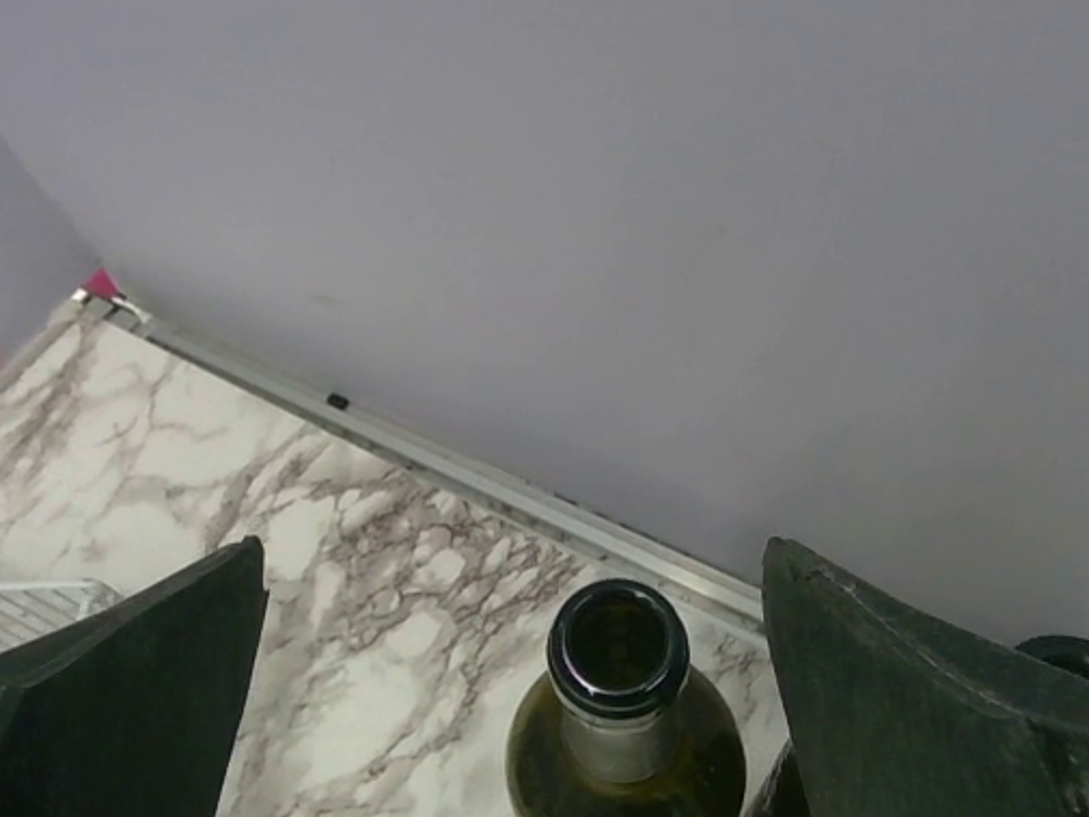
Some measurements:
* **width of the black cap at (615, 643) in scene:** 0.027 m.
* **3D dist the dark green wine bottle at (626, 751) to the black cap at (615, 643):** 0.033 m.
